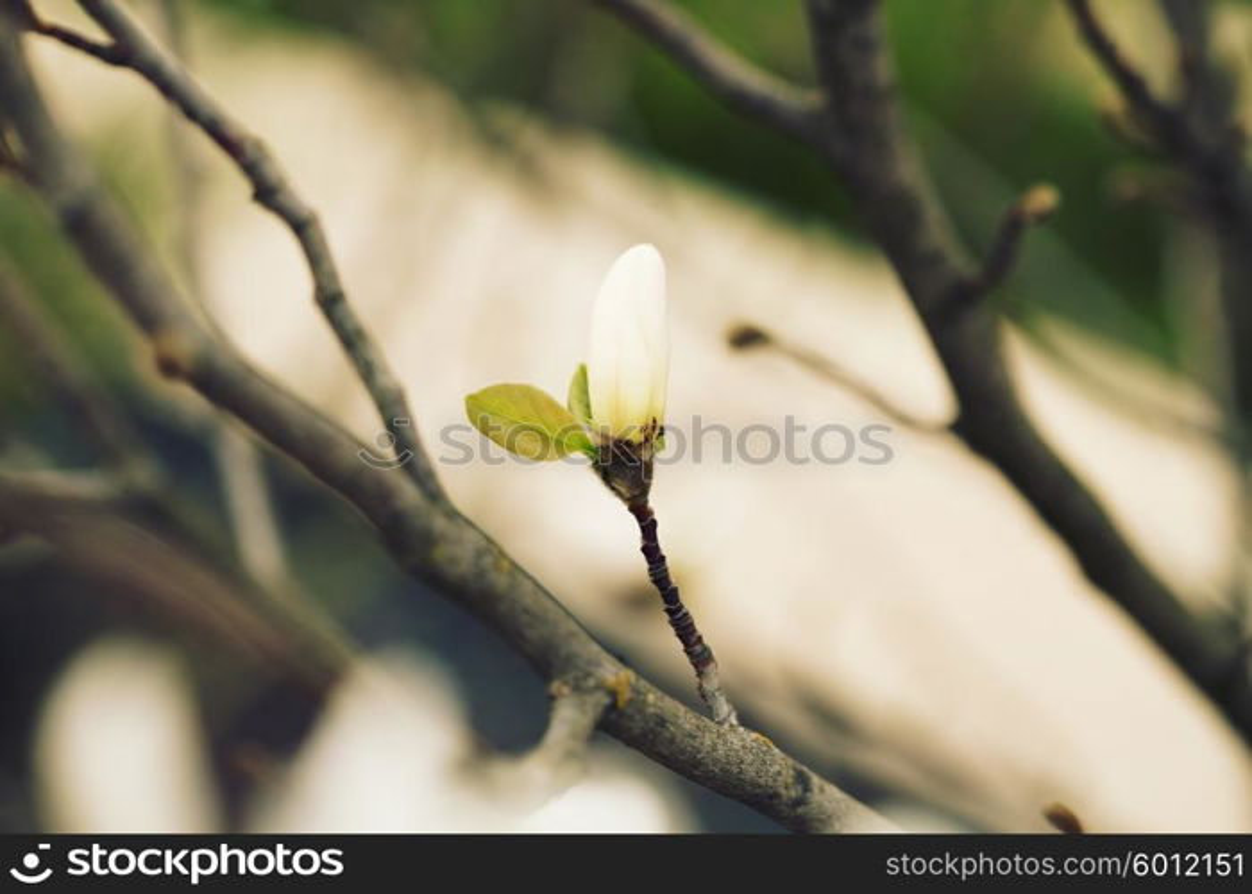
From one end to the other, the magnolia flower near x=630, y=349 is roughly 4 centimeters.
In the real world, the longest dimension of the out-of-focus branch near x=832, y=374 is about 7 centimeters.
The longest visible dimension of the green leaf pair is 3 centimeters.
For the magnolia flower near x=630, y=349, the width is 2 centimeters.
The estimate for the length of the brown stem below flower near x=682, y=617 is 6 centimeters.
